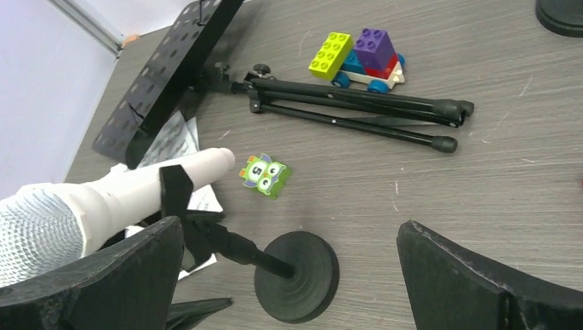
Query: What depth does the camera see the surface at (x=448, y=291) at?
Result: About 9.9cm.
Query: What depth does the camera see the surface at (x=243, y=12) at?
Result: About 76.7cm.
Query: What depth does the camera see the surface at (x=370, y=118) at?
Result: About 47.3cm.
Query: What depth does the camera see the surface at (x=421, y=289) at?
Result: About 11.9cm.
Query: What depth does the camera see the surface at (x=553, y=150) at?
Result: About 37.4cm.
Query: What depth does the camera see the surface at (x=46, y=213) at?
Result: About 17.4cm.
